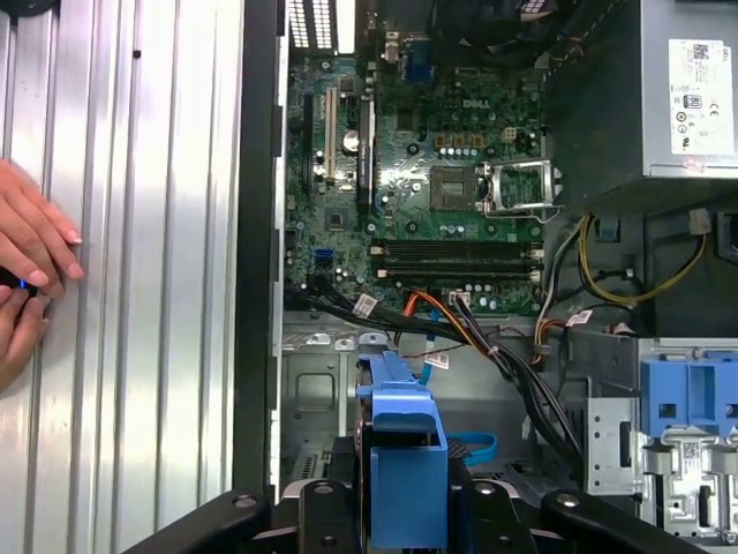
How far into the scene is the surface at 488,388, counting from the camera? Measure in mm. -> Its depth is about 451 millimeters.
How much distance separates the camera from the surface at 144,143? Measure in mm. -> Close to 451 millimeters.
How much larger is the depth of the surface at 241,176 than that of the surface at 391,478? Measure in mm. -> Something like 159 millimeters.
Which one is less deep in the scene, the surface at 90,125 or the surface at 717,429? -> Looks like the surface at 717,429.
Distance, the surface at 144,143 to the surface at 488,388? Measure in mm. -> Around 418 millimeters.
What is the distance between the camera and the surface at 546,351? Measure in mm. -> It's 405 millimeters away.
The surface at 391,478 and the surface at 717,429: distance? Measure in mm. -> ~275 millimeters
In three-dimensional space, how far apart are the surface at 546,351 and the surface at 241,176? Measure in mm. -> Close to 296 millimeters.
